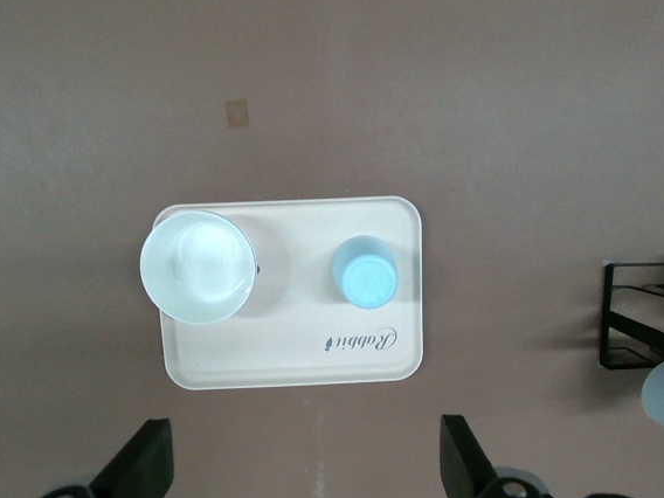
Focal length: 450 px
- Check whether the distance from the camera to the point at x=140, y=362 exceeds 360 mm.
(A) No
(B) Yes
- B
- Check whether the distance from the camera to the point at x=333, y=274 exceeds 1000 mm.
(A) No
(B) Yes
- A
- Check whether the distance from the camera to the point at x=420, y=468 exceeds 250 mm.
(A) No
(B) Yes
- B
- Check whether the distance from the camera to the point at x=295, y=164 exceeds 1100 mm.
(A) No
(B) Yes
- A
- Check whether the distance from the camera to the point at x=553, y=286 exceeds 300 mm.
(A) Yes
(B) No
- A
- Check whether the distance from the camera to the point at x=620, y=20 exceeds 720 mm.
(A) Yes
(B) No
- B
